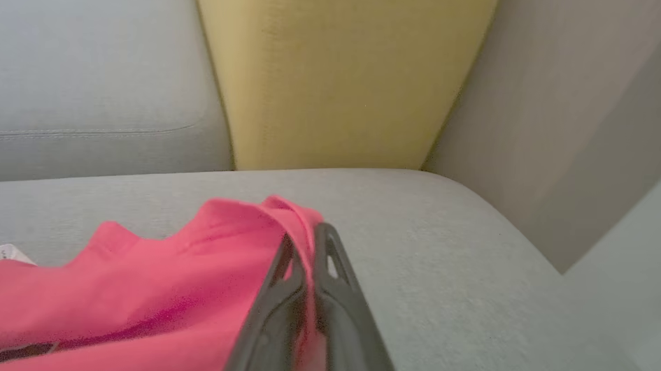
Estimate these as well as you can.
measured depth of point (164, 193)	307mm
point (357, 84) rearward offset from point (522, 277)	110mm
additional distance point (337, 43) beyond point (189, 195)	83mm
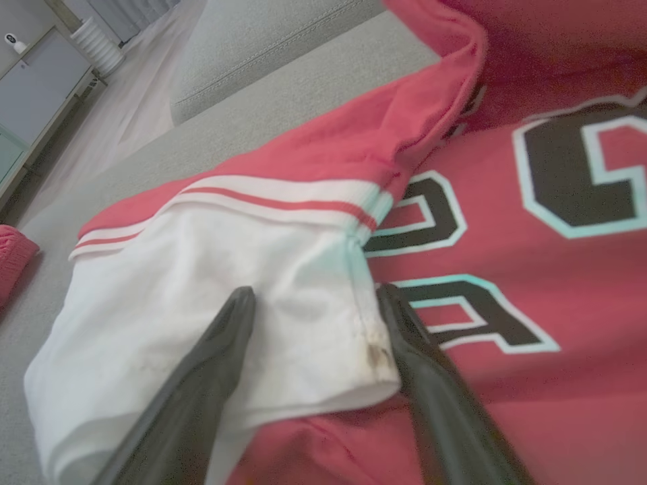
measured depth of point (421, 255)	99mm
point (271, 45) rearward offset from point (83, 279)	297mm
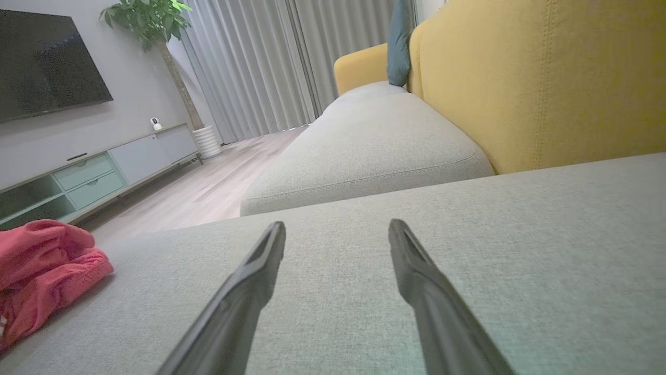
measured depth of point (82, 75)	2087mm
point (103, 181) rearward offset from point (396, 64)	364mm
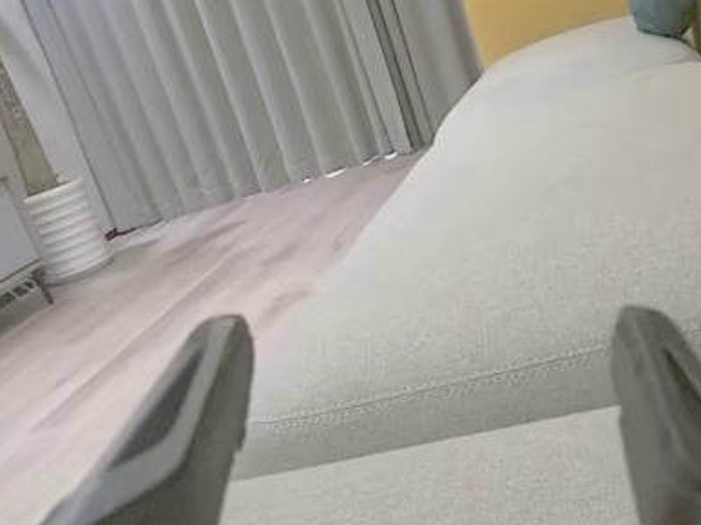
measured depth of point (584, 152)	1035mm
